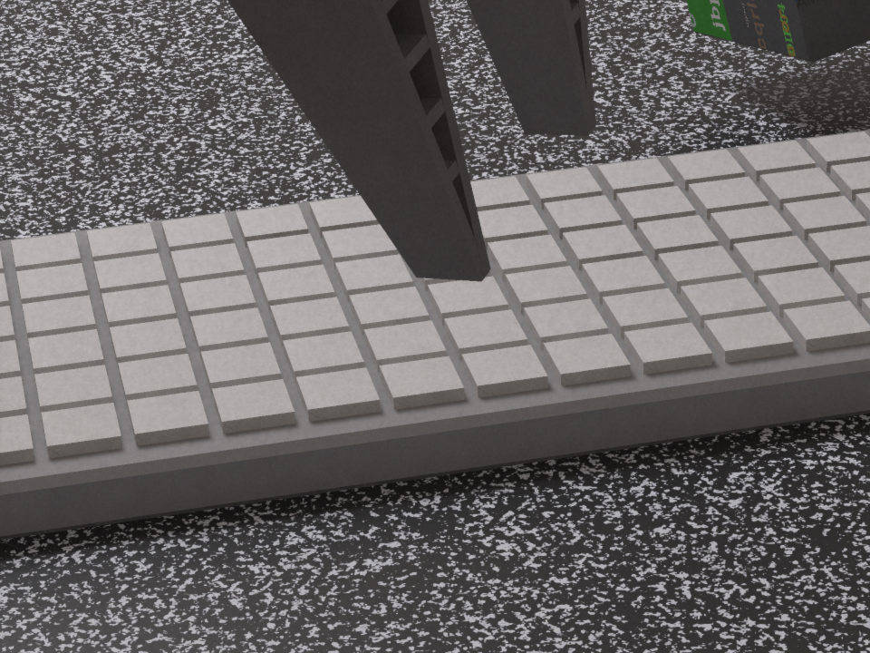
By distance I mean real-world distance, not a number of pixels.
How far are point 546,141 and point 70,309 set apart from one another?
0.18m

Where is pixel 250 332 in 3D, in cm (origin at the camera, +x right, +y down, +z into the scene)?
(-4.3, 0.1, 63.5)

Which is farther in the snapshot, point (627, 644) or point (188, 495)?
point (188, 495)

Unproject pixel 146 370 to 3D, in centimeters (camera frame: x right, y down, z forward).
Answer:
(-6.5, 1.0, 62.0)

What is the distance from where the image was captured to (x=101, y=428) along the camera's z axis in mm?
596

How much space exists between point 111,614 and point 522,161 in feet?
0.80

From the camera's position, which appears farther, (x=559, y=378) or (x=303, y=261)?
(x=303, y=261)

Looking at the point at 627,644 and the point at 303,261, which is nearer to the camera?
the point at 627,644

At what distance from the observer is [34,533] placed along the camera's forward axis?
1.934 ft

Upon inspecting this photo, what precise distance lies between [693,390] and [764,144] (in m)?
0.13

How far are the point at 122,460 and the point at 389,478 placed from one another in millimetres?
58

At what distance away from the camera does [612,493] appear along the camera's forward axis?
0.59 meters

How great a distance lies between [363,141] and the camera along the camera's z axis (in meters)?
0.46

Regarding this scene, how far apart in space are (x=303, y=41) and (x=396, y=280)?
0.21 metres

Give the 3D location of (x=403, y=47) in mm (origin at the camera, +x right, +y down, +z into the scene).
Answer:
(-5, -46, 449)

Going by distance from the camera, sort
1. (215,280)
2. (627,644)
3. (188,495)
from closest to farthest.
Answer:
(627,644) < (188,495) < (215,280)

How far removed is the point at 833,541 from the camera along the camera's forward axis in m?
0.57

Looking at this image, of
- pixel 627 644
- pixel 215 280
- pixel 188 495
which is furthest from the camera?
pixel 215 280

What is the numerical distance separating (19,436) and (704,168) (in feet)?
0.68

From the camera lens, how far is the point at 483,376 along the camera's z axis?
610 millimetres

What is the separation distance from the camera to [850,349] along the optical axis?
24.39 inches

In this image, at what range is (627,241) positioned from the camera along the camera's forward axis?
0.67 m

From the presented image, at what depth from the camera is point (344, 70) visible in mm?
450
